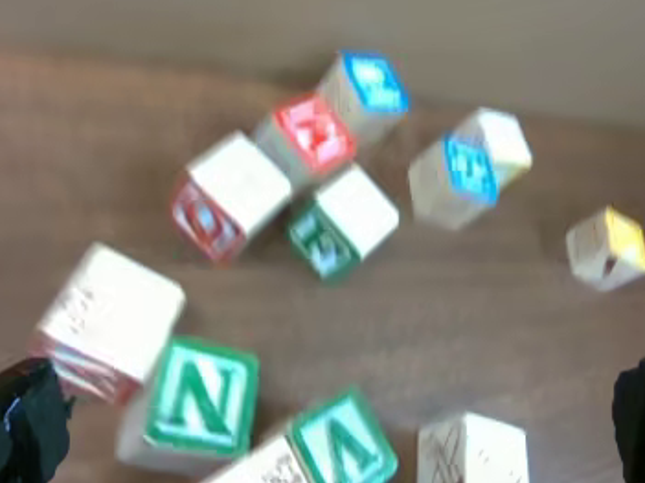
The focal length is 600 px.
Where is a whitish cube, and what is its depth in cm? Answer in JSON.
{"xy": [469, 460], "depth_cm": 20.7}
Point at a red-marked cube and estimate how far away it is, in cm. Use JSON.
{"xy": [111, 322], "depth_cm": 16.8}
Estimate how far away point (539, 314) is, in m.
0.31
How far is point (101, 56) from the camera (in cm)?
25.2
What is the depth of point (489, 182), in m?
0.29
